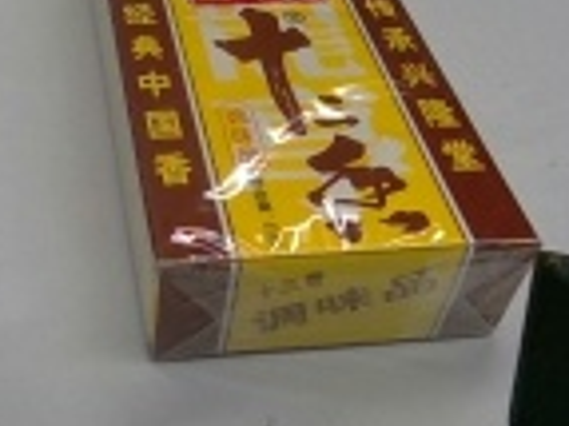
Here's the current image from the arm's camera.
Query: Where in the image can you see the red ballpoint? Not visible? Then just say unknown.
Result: unknown
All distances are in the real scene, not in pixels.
Query: how far between pixel 364,125 and pixel 284,396
Result: Approximately 4.6 cm
Query: Tell me the distance from the camera to the box near 308,141. Not visible? Then just say unknown.
Result: Approximately 14.3 cm
